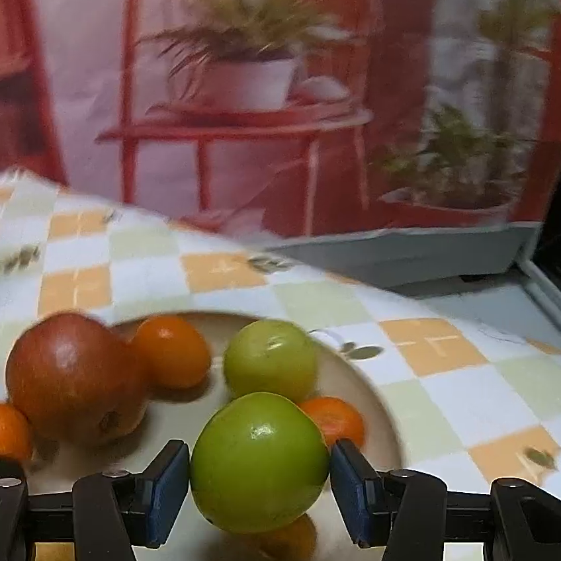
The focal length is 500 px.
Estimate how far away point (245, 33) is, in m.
0.656
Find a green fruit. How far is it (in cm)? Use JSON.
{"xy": [258, 460], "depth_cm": 13.6}
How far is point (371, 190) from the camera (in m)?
0.895
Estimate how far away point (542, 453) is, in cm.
22.9
